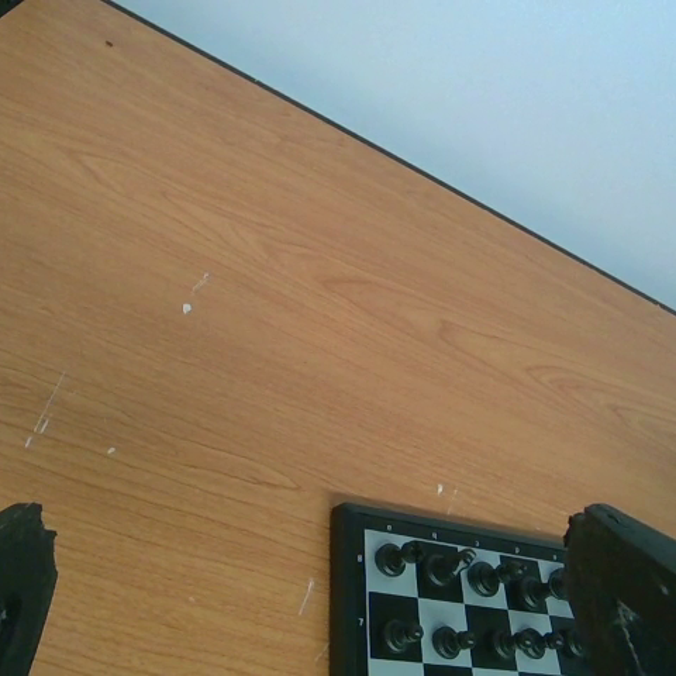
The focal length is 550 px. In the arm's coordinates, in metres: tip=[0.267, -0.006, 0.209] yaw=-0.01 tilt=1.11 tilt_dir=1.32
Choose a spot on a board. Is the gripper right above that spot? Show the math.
Board: pixel (371, 597)
Where the gripper would land: (118, 657)
Error right in the image ≈ 0.122 m
Error up in the image ≈ 0.032 m
Image right, in the arm's axes = (cos(yaw), sin(yaw)) = (cos(-0.01), sin(-0.01)) = (1.000, -0.010)
Image up, in the arm's axes = (-sin(yaw), cos(yaw)) = (0.010, 1.000)
Move = error right × image right + error up × image up = 0.122 × (1.000, -0.010) + 0.032 × (0.010, 1.000) = (0.122, 0.031) m
New position = tip + move = (0.267, -0.006) + (0.122, 0.031) = (0.389, 0.025) m
Length of the move = √(0.122² + 0.031²) = 0.126 m
Lined up (within 0.02 m)? 0.126 ≥ 0.02, so no
